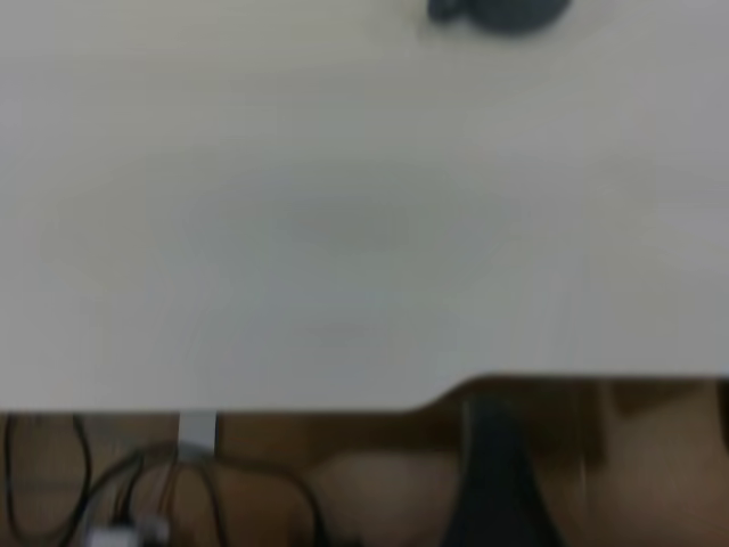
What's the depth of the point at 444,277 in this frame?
464 millimeters
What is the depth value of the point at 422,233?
472 millimeters
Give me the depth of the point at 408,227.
472 millimeters
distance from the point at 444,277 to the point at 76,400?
244 millimeters
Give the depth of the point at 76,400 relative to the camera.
434 millimeters
